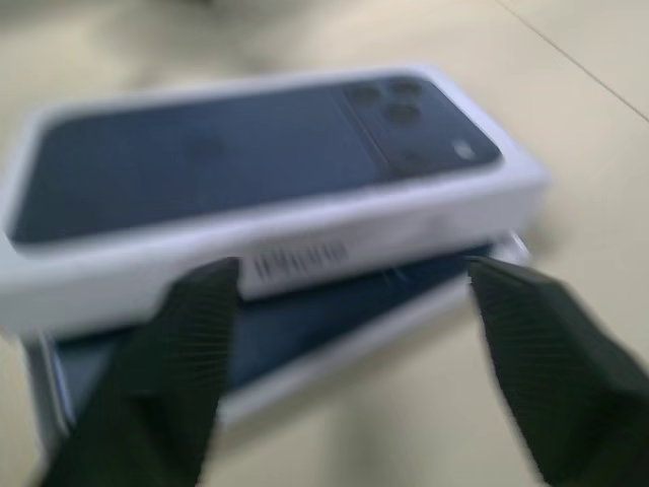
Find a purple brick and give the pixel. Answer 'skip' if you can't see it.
skip

